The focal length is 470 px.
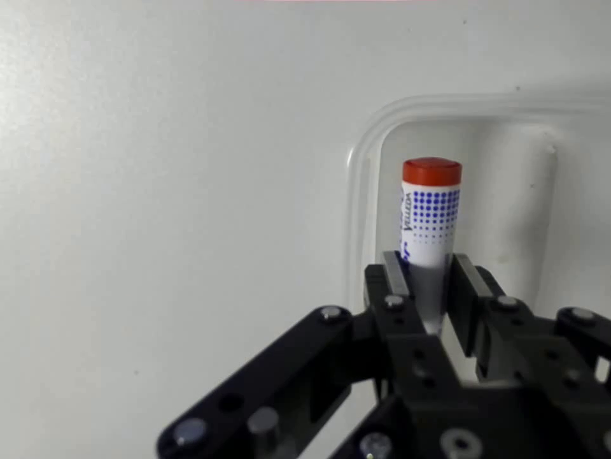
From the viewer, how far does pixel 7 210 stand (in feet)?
0.837

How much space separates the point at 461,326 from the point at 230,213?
13.3 centimetres

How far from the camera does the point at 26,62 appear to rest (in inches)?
9.03

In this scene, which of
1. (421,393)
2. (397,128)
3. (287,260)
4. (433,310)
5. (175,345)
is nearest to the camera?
(421,393)

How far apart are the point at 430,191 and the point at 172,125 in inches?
5.37

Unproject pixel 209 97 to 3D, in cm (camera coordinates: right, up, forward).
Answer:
(-4.4, 6.1, 22.2)

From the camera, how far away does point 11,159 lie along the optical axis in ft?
0.806

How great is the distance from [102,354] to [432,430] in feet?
0.811

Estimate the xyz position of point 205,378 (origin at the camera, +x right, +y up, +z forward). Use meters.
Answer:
(-0.057, -0.086, 0.274)

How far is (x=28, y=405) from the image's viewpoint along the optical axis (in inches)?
11.68

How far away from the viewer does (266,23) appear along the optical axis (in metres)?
0.209

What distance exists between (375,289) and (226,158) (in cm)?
12.0

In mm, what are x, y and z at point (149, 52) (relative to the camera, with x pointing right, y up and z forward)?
(-70, 80, 220)

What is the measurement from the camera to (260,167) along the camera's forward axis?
22.9 centimetres

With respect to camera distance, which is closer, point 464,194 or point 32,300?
point 464,194

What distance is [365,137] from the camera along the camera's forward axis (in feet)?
0.716

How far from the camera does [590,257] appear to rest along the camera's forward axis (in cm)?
22.2

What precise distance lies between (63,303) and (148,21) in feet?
0.512

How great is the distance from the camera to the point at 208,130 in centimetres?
22.7

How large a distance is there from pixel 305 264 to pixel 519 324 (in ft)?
0.451

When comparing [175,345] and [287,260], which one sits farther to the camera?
[175,345]

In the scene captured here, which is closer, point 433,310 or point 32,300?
point 433,310

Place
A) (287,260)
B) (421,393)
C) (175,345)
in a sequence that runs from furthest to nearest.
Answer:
(175,345)
(287,260)
(421,393)
